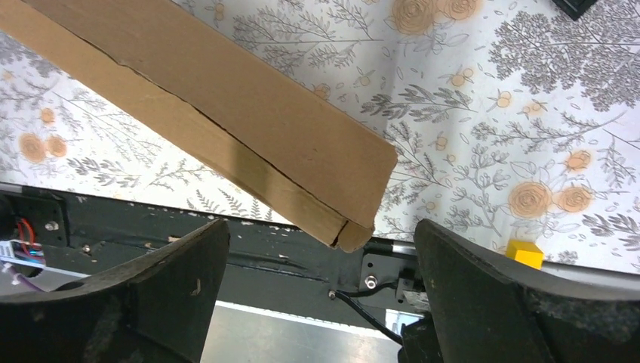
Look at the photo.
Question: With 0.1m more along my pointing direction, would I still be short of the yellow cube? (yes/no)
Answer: no

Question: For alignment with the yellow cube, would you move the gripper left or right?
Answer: right

